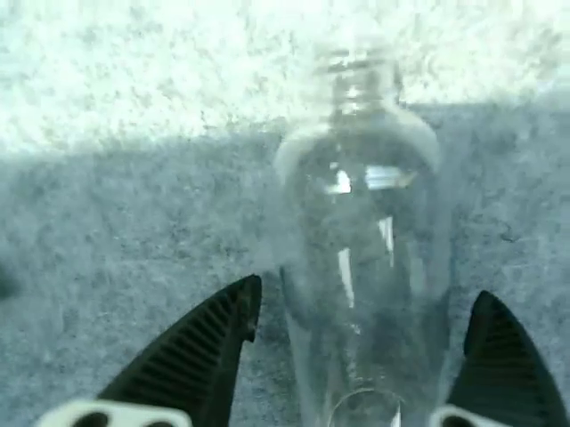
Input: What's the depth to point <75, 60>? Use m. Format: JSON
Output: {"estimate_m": 0.104}
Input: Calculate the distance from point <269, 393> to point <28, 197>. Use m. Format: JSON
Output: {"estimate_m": 0.104}
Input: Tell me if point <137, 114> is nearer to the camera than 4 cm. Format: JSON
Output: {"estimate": false}
